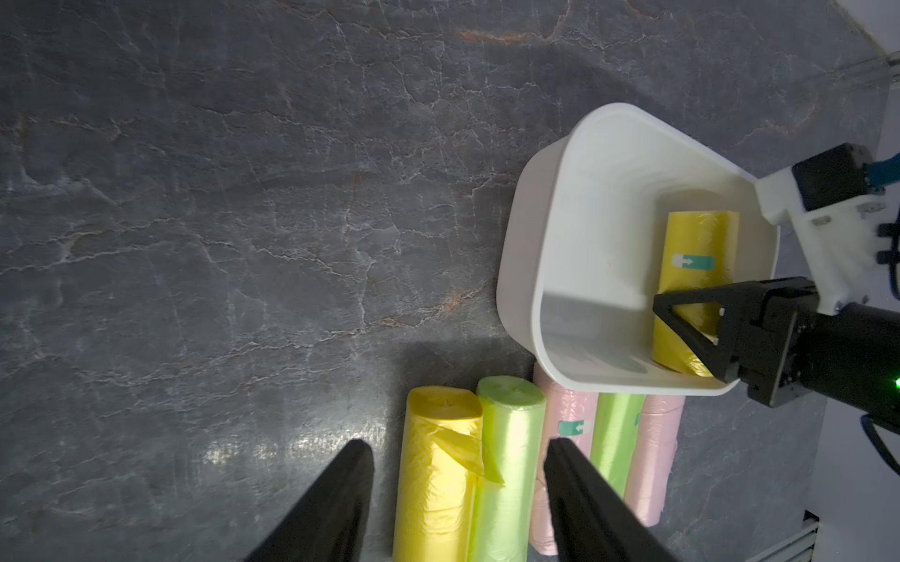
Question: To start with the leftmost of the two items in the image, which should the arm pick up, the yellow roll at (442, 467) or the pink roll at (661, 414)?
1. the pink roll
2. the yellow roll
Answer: 2

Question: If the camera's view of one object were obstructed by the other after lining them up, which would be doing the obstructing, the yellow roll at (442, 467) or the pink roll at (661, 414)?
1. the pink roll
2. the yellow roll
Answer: 2

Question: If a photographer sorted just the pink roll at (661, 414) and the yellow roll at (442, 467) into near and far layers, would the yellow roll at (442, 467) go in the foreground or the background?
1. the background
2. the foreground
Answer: 2

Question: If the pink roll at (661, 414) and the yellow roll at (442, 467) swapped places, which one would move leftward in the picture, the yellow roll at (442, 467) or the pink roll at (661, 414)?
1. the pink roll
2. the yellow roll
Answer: 1

